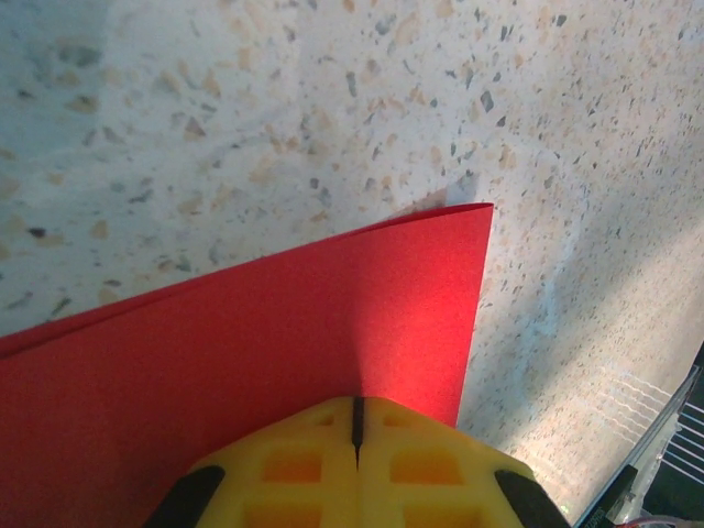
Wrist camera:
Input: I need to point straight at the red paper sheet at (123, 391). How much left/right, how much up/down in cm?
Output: left by 3.2; up by 3.1
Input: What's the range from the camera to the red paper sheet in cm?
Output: 5.7
